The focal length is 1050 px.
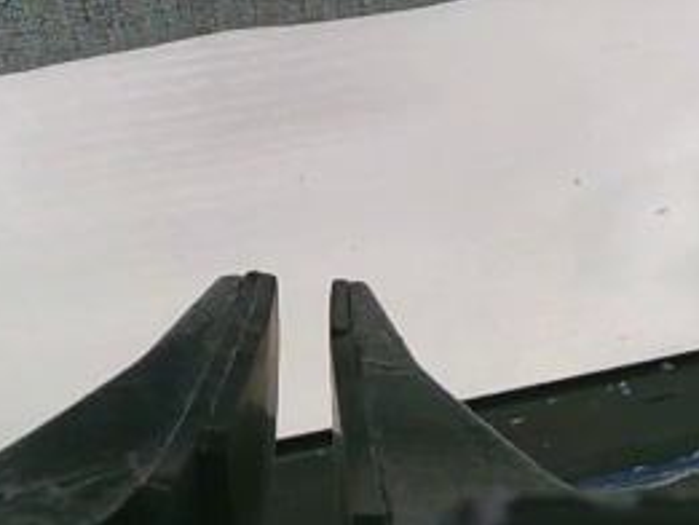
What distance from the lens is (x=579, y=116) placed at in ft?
0.81

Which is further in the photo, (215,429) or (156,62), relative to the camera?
(156,62)

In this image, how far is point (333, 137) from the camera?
0.23 metres

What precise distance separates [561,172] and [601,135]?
0.046 ft

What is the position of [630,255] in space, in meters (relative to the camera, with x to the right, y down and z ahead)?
(0.077, -0.002, 0.290)

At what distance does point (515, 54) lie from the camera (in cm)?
22.8

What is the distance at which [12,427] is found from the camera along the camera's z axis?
0.29m

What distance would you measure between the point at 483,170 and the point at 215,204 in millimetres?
65

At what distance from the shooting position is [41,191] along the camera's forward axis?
0.752 feet

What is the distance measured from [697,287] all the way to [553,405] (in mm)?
61

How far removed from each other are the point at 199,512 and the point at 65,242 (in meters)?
0.17

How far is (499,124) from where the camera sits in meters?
0.24

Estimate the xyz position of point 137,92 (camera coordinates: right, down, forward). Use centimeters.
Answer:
(-4.4, -3.5, 21.4)

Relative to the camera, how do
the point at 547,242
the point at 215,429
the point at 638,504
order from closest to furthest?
the point at 638,504 → the point at 215,429 → the point at 547,242

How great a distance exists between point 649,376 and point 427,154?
13.5 cm

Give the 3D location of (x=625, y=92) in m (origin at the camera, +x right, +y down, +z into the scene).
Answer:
(0.064, -0.040, 0.243)

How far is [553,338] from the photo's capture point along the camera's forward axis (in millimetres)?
311

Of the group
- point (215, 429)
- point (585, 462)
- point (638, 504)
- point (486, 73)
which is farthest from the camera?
point (585, 462)

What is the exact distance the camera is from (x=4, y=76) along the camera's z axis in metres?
0.20

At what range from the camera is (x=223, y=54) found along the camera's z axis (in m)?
0.21

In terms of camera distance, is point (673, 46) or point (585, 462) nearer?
point (673, 46)

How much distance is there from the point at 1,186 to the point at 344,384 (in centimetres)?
14.8

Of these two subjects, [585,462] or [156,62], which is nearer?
[156,62]
